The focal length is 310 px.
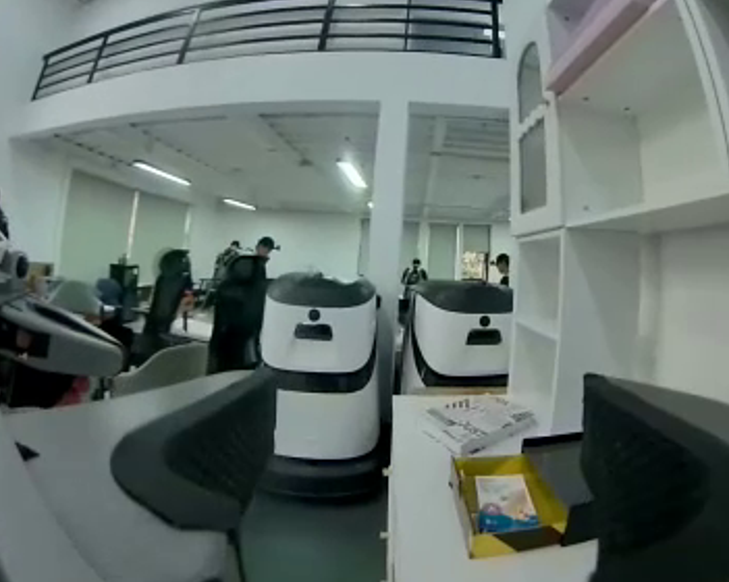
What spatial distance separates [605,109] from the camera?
0.544m

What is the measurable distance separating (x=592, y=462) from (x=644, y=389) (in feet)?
0.077

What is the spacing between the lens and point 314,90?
210.2 cm

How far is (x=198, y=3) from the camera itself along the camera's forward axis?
2.506 meters

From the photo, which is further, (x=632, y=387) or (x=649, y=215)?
(x=649, y=215)

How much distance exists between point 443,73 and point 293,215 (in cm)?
368.3

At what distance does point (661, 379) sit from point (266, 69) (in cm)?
300.6

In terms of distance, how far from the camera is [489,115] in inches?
80.94

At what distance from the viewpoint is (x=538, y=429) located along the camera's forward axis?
0.695 meters

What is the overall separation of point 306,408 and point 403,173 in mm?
1584

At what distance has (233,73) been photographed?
86.27 inches

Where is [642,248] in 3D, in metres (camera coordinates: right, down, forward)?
(0.695, -0.071, 0.596)

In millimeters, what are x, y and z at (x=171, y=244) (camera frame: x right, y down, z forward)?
(-3612, -715, 5502)

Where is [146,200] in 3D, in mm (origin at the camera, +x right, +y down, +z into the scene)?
(-4155, -1466, 5275)

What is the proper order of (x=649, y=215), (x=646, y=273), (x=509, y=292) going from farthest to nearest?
1. (x=509, y=292)
2. (x=646, y=273)
3. (x=649, y=215)

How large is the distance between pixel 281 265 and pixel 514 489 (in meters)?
5.083

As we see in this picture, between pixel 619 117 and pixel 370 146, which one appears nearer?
pixel 619 117

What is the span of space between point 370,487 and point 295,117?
3.095 meters

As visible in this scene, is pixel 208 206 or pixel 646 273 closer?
pixel 646 273

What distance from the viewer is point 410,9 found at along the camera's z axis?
211.0cm

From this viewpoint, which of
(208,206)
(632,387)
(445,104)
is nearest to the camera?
(632,387)

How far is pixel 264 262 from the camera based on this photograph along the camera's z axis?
6.378 feet

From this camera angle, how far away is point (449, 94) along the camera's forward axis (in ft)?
6.404
